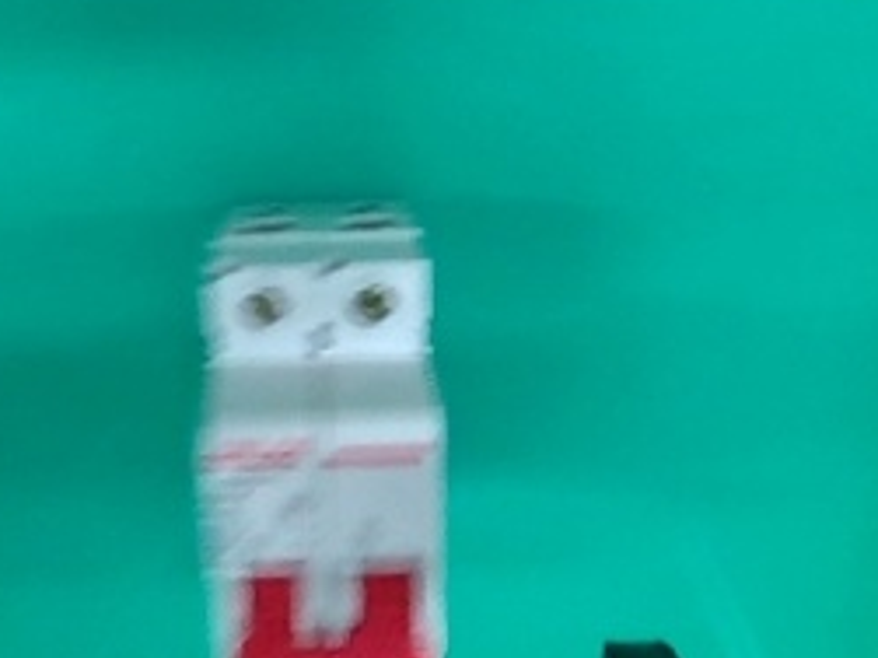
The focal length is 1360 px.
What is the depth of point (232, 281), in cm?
22.6
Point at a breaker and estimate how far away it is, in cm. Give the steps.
Location: (323, 460)
Endpoints: (197, 455), (442, 455)
Size in pixels = 442 - 197 = 245 px
True size ~ 3.8 cm
Distance = focal length * true size / size in pixels = 1360 * 3.8 / 245 = 21.1 cm
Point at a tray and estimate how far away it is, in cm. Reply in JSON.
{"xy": [844, 211], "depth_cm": 26.3}
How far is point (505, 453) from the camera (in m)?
0.280
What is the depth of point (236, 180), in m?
0.264
